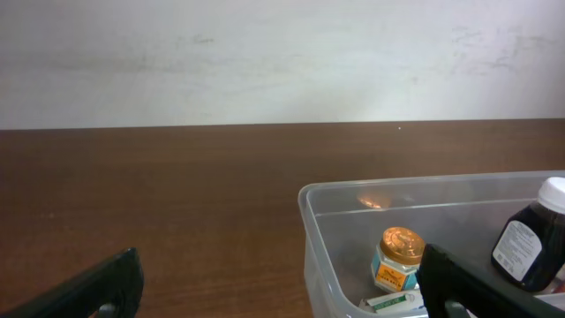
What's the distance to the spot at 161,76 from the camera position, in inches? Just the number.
21.7
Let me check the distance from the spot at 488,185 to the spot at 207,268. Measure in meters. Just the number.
0.300
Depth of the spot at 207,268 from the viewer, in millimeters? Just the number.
294
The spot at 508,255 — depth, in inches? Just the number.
11.3
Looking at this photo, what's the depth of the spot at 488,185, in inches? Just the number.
11.4
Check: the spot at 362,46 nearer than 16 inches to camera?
nope
